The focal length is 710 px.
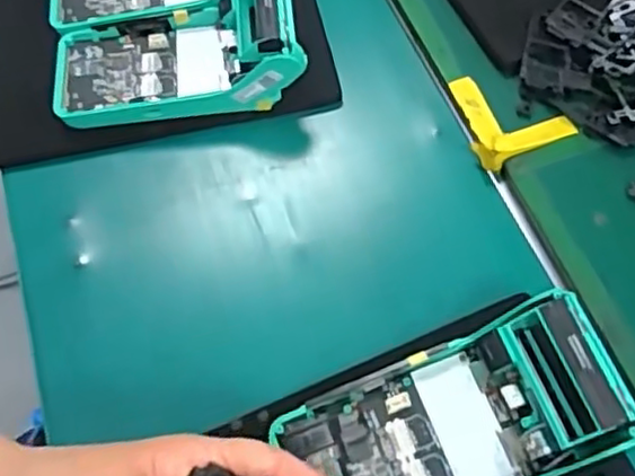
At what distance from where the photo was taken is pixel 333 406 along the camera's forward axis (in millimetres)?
396

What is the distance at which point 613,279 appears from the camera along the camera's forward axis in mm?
435

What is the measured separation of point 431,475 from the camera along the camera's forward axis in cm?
38.7

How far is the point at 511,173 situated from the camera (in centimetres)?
45.9

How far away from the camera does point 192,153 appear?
49.6cm

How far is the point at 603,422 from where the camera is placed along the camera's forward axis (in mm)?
341

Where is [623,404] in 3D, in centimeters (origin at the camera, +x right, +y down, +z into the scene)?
(13.8, 7.2, 34.4)

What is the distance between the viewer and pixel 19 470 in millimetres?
322

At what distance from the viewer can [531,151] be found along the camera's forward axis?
1.510ft

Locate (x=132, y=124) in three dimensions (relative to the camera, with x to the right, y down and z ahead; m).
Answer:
(-0.127, -0.080, 0.480)

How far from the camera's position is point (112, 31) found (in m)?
0.493
